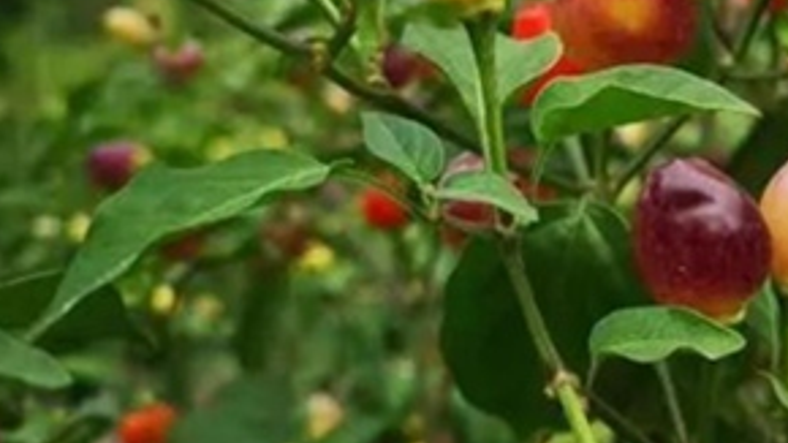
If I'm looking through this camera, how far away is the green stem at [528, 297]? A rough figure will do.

Its depth is about 35 cm.

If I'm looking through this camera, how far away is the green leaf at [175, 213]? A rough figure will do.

About 33 cm.

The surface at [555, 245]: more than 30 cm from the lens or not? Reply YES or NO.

YES

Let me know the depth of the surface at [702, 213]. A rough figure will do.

35 cm, roughly.

